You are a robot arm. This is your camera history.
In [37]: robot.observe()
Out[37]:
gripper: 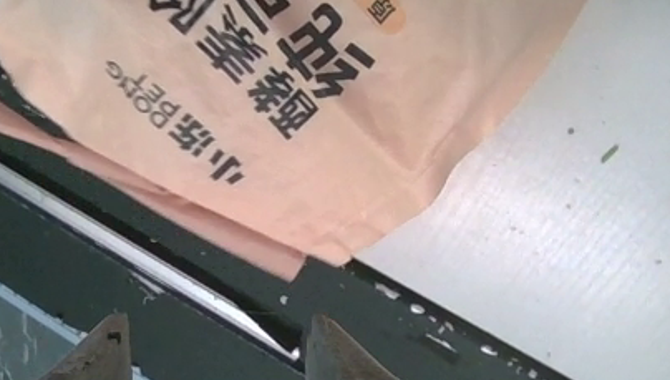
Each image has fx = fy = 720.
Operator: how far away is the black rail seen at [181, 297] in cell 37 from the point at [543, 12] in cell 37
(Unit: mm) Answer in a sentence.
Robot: It comes to 204 mm.
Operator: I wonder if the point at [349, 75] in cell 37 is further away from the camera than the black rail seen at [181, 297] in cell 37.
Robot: nope
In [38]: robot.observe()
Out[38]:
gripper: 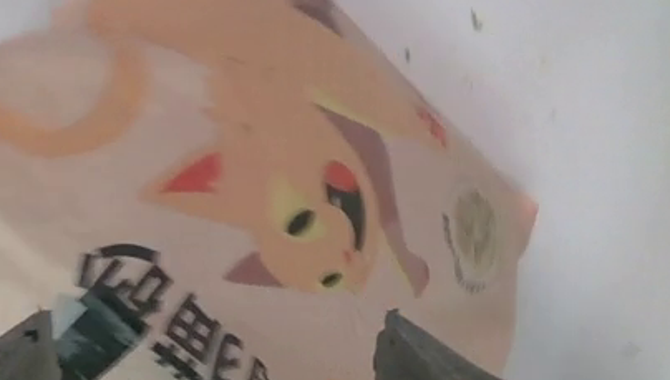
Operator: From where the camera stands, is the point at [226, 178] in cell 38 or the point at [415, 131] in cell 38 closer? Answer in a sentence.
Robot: It's the point at [226, 178] in cell 38.
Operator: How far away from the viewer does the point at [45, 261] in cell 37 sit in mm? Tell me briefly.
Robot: Roughly 362 mm from the viewpoint.
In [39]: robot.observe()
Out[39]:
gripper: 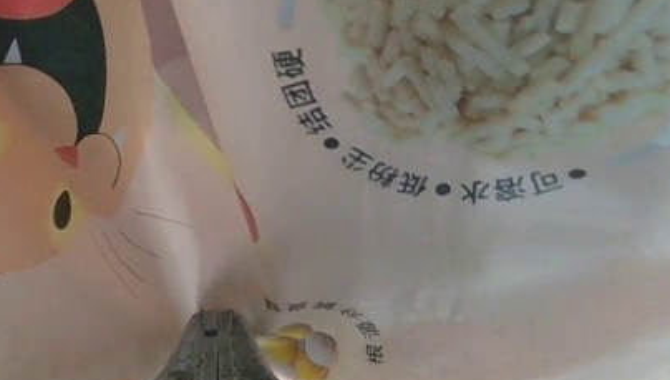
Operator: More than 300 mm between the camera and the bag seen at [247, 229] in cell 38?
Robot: nope
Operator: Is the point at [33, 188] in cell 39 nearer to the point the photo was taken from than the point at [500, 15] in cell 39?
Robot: nope
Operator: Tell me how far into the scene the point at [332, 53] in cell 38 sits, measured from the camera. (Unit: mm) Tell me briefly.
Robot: Approximately 291 mm.
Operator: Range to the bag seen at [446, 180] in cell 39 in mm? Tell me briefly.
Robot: About 124 mm from the camera.
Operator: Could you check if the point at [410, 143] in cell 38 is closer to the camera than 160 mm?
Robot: nope
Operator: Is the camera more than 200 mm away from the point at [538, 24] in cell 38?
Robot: yep
